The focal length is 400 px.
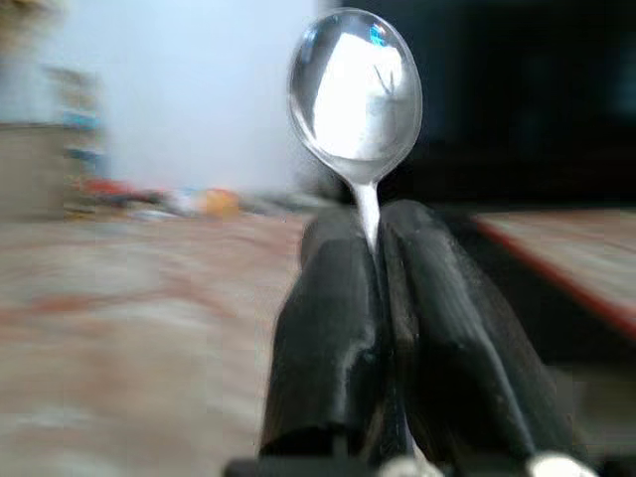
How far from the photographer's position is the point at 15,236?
0.859 metres

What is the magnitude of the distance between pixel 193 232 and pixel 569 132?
0.865m

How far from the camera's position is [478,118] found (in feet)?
2.902

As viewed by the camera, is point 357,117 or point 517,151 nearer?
point 357,117

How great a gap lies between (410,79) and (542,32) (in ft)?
2.972

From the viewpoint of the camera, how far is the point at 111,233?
0.866 meters

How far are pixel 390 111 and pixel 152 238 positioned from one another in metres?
0.819

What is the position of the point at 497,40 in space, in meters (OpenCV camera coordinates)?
(0.374, -0.404, 0.823)

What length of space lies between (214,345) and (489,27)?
821 millimetres

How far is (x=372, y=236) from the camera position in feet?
0.294

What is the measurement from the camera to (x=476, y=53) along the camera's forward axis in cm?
83.5

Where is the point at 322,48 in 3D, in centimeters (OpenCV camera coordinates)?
(0.1, -5.2, 11.1)

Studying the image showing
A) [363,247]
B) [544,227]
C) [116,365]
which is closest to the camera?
[363,247]

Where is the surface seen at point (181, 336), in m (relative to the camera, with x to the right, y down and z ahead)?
(-0.142, 0.106, 0.415)

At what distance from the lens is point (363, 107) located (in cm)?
11.3

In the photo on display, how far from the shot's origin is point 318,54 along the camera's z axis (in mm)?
112

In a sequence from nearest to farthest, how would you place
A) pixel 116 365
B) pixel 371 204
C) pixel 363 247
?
pixel 363 247, pixel 371 204, pixel 116 365

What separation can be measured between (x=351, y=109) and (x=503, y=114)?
89.6 centimetres

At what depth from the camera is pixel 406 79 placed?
11.6 cm

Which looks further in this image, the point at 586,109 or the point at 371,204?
the point at 586,109

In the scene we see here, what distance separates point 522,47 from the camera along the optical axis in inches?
32.56

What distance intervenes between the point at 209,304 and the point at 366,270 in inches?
17.59

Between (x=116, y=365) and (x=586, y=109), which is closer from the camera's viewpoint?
(x=116, y=365)
